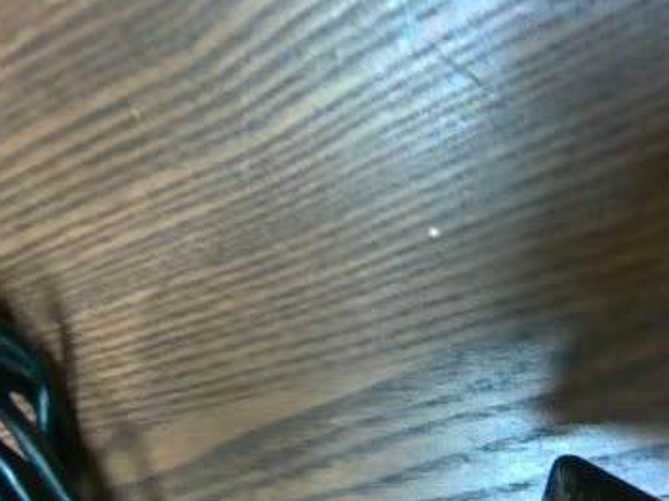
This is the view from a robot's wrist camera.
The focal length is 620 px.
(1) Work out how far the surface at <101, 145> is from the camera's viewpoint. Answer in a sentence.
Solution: The surface at <101, 145> has a depth from the camera of 5.0 in.
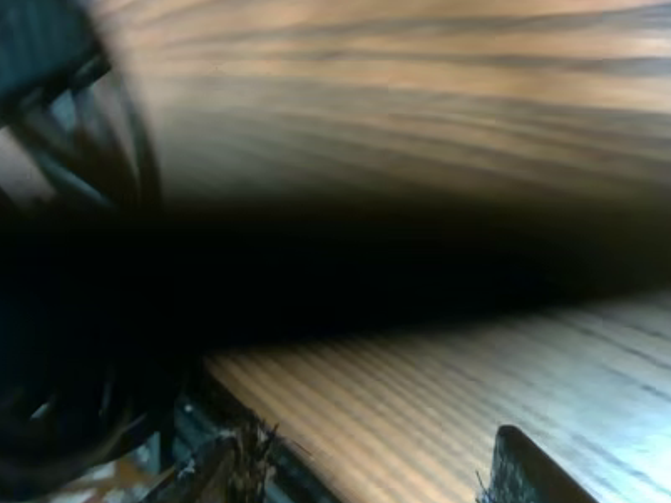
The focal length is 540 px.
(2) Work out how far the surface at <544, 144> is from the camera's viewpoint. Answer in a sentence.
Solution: The surface at <544, 144> has a depth from the camera of 5.5 in.
